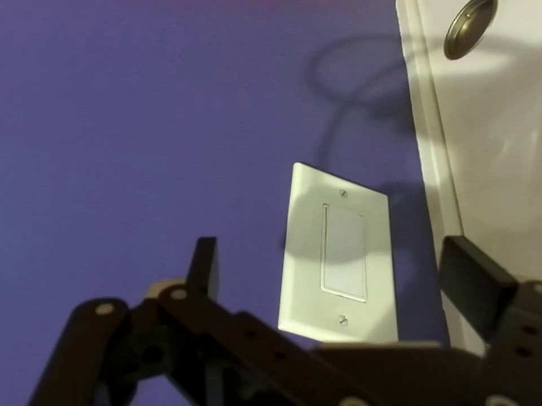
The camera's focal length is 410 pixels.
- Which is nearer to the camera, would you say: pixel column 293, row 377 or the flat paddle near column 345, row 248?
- Pixel column 293, row 377.
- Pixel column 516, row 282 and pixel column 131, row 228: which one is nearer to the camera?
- Pixel column 516, row 282.
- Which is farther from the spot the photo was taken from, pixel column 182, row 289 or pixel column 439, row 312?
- Pixel column 439, row 312.
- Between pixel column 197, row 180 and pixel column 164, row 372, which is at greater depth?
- Pixel column 197, row 180.
